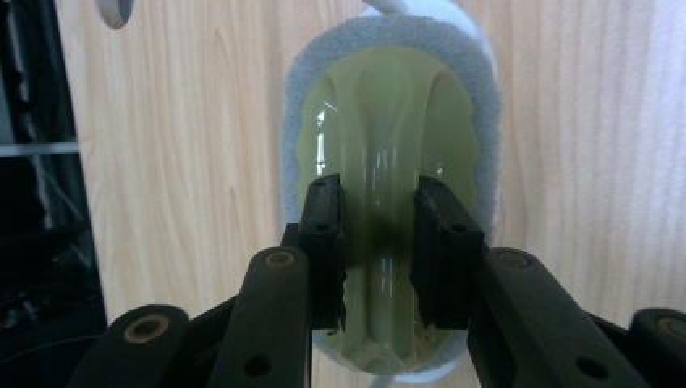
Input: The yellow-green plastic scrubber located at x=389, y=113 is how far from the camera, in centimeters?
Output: 9.7 centimeters
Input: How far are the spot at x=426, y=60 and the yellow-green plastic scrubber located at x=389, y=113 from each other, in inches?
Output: 1.0 inches
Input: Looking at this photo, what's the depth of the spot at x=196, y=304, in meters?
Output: 0.273 meters
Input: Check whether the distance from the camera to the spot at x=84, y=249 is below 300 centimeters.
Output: Yes
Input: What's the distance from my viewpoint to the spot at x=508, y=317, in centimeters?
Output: 6.0 centimeters
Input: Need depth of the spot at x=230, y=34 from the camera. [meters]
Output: 0.207 meters
